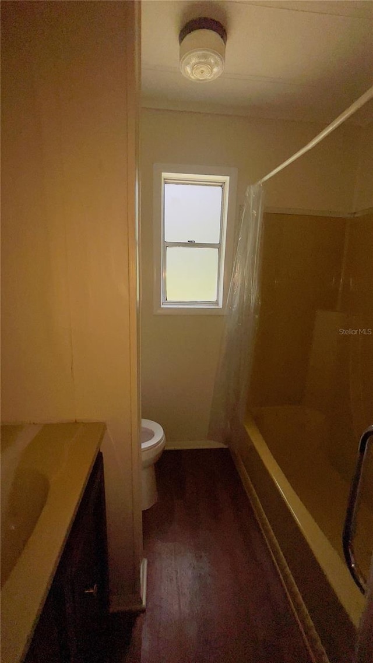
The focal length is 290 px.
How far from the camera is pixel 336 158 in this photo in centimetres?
194

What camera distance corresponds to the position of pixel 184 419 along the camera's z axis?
2246mm

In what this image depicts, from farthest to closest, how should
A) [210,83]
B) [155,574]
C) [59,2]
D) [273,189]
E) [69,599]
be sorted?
[273,189], [210,83], [155,574], [59,2], [69,599]

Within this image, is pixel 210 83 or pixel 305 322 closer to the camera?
pixel 210 83

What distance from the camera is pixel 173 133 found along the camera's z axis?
1.84 meters

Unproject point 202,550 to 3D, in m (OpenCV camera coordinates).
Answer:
(0.08, 1.12, 1.48)

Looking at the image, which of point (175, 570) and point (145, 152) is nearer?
point (175, 570)

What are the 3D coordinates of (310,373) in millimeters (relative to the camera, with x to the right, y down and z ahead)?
(887, 298, 2062)

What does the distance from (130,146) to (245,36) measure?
0.99 m

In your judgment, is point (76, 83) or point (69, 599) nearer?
point (69, 599)

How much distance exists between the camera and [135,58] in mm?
793

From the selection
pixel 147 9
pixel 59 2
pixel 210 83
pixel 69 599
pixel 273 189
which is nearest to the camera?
pixel 69 599

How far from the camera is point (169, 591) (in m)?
1.29

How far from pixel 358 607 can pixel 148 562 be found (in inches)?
36.5

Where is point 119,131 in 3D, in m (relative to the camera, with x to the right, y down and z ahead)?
(-0.19, -0.57, 0.82)

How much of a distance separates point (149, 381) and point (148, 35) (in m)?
1.91

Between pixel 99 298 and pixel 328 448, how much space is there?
174 centimetres

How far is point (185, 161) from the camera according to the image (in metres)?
1.88

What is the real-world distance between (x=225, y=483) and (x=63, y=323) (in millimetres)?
1592

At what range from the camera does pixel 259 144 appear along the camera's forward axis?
1.91m

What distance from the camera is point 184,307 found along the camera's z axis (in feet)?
6.84

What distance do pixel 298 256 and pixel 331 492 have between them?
1.47m

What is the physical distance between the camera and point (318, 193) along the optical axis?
1958 millimetres
